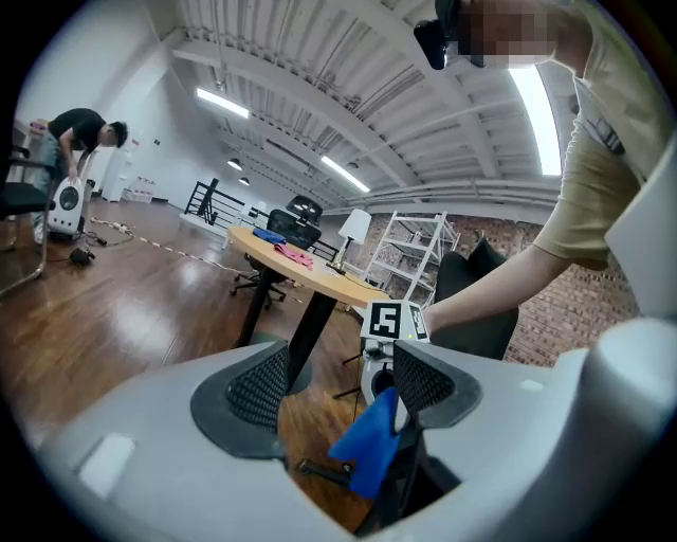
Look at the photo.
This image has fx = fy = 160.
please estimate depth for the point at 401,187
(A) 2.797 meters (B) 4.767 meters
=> A
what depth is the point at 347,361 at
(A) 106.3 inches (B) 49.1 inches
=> B
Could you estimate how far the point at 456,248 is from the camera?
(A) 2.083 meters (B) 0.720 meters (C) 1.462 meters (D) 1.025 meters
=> A
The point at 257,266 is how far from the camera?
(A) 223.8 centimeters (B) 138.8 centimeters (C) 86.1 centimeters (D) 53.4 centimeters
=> B
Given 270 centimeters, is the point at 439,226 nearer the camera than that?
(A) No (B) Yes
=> B
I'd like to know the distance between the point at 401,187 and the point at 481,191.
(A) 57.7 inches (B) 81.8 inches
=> A
